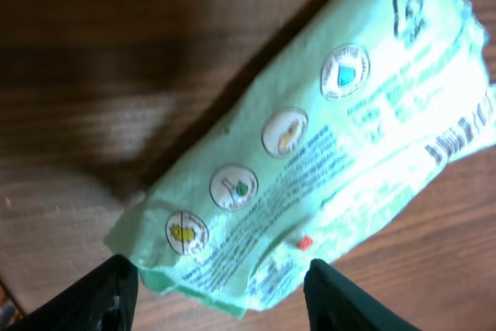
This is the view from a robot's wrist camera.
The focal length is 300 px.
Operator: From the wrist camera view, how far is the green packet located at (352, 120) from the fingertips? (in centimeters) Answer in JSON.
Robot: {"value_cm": 6.1}
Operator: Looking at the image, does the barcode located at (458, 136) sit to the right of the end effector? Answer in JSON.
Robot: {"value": true}
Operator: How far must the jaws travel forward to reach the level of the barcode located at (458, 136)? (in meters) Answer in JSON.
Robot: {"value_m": 0.011}
